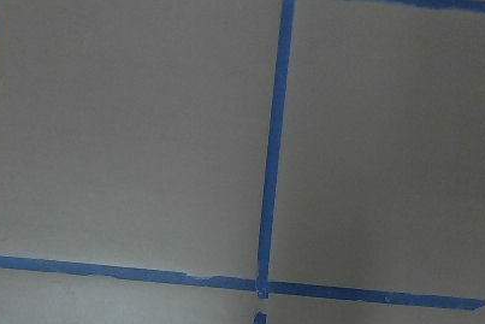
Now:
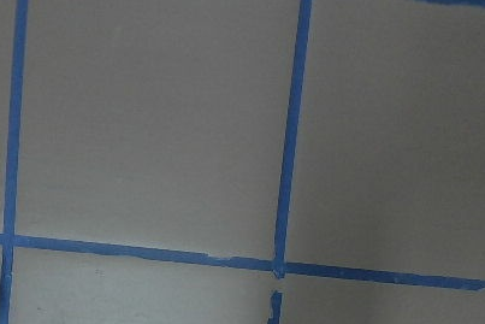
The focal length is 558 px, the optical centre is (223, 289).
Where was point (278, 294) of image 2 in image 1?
[262, 315]
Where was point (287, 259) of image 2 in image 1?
[270, 278]
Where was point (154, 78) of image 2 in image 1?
[128, 86]
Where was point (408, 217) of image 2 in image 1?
[399, 233]
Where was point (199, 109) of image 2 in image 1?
[176, 118]
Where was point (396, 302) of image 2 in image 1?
[387, 323]
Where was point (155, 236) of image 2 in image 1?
[130, 254]
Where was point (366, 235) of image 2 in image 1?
[354, 252]
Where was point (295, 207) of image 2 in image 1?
[279, 223]
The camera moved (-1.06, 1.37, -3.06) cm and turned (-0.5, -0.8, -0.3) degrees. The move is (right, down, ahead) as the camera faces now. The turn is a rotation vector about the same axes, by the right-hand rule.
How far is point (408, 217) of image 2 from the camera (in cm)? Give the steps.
Same point in image 1: (399, 233)
Lens distortion: small
With the camera's turn undone = (399, 233) rotated by (0.5, 0.8, 0.3) degrees = (408, 229)
Shift in y = 229 − 217 = 12 px
Pixels from centre = 229 − 289 = -60 px
Depth = (focal length × move down − pixels from centre × move ahead) / shift = (558 × 1.37 − (-60) × (-3.06)) / 12 = (764.46 − 183.6) / 12 = 580.86 / 12 = 48.4 cm
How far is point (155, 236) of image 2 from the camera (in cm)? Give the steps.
Same point in image 1: (130, 254)
Lens distortion: small
With the camera's turn undone = (130, 254) rotated by (0.5, 0.8, 0.3) degrees = (138, 249)
Shift in x = 138 − 155 = -17 px
Pixels from centre = 138 − 223 = -85 px
Depth = (focal length × move right − pixels from centre × move ahead) / shift = (558 × (-1.06) − (-85) × (-3.06)) / (-17) = (-591.48 − 260.1) / (-17) = -851.58 / (-17) = 50.1 cm
